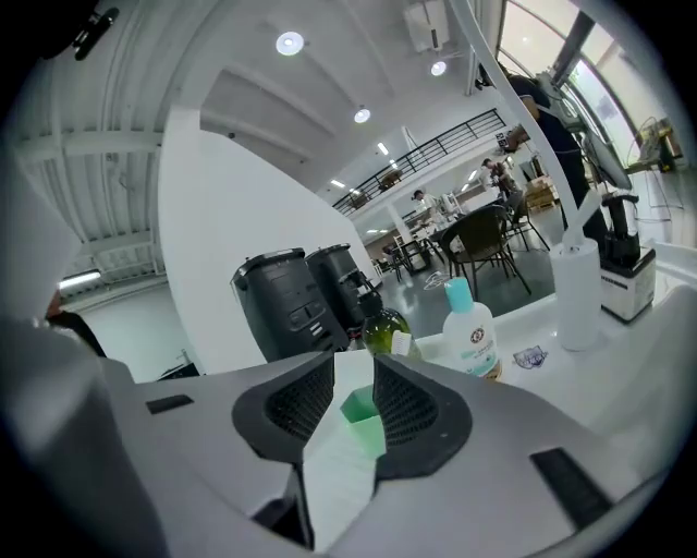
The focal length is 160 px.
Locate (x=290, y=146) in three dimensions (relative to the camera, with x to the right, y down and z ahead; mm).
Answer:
(-1887, -3992, 4173)

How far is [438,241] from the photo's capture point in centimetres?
127.2

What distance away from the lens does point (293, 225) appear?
7.018ft

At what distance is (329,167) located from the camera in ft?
17.010

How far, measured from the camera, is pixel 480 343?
0.138 meters

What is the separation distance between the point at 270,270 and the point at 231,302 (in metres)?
0.428

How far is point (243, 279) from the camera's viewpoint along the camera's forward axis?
98.1 cm

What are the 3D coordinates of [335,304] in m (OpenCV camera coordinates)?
(-0.155, 0.305, 1.672)

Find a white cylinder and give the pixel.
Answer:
(577, 293)

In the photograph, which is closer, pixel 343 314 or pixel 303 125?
pixel 343 314

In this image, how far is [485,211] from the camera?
0.821 m

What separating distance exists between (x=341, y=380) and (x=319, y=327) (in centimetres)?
91.8

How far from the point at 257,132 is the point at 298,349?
525.4cm

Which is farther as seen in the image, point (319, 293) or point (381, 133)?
point (381, 133)

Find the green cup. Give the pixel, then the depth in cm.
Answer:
[365,421], 14.0 cm

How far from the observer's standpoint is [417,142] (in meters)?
4.180

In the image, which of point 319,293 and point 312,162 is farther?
point 312,162

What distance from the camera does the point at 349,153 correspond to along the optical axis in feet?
15.637

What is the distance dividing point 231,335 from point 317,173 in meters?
6.243
